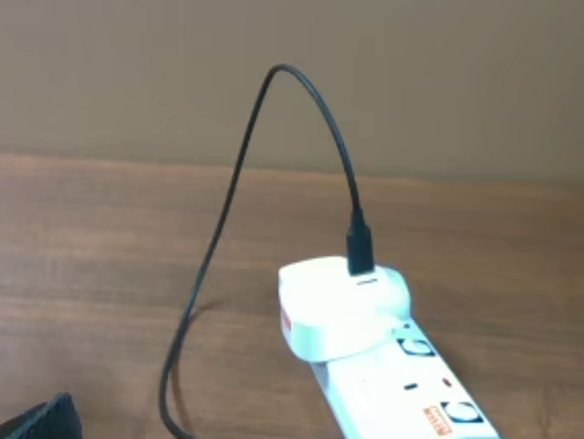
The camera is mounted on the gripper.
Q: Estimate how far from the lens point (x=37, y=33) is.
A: That's 65.3 cm.
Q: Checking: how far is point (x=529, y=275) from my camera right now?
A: 47.2 cm or so.
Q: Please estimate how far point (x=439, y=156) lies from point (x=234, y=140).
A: My estimate is 20.0 cm.
